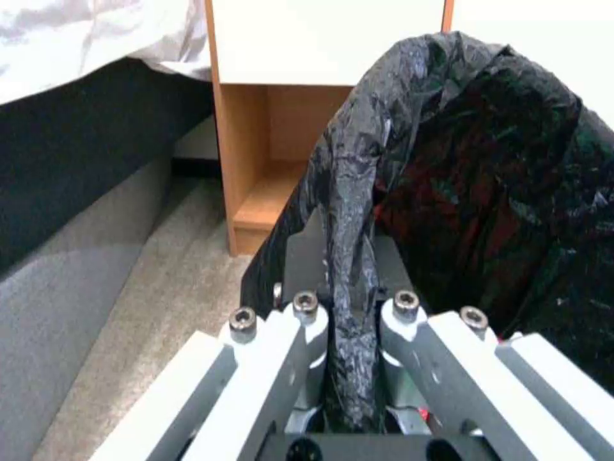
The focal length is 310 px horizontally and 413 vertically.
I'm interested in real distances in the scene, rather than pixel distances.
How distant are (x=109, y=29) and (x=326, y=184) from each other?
13.04 inches

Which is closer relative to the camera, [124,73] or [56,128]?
[56,128]

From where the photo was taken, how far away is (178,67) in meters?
0.536

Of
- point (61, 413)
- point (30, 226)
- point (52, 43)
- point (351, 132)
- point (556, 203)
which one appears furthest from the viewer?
point (61, 413)

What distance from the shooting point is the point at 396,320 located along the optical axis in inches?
3.47

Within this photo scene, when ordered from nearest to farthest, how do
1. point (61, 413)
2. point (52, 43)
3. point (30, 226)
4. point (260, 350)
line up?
point (260, 350) < point (52, 43) < point (30, 226) < point (61, 413)

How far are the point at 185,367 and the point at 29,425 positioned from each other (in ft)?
1.457

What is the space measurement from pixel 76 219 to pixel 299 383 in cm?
48.5

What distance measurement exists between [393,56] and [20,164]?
360 mm

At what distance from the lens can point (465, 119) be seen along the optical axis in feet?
0.558

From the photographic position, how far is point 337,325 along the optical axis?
0.303 ft

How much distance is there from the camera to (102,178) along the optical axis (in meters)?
0.428

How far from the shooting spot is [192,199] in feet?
2.914

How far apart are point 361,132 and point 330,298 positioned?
0.048 meters

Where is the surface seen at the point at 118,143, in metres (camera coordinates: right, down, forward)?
(-0.273, -0.093, 0.450)

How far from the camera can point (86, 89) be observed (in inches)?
14.94

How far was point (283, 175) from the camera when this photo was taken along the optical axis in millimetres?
841

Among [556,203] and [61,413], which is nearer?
[556,203]

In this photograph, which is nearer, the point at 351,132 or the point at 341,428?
the point at 341,428

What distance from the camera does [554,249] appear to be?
208 millimetres

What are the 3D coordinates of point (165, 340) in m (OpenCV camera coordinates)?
(-0.233, 0.139, 0.517)

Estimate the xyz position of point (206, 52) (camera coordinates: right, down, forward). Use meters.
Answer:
(-0.180, -0.240, 0.567)

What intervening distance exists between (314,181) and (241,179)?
22.77 inches
